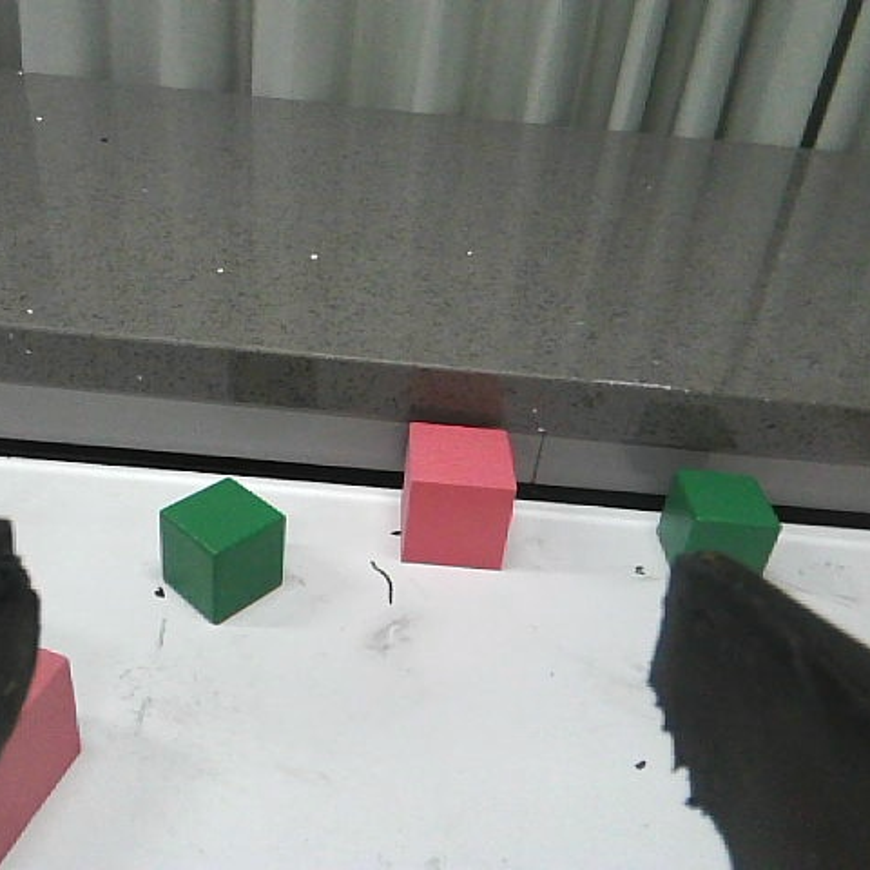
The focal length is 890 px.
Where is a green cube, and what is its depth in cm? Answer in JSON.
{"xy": [220, 546], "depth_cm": 44.8}
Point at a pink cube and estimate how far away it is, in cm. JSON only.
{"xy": [22, 753], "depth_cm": 34.8}
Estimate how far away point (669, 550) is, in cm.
53.6
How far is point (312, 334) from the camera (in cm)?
55.3
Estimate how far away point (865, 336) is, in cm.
62.0
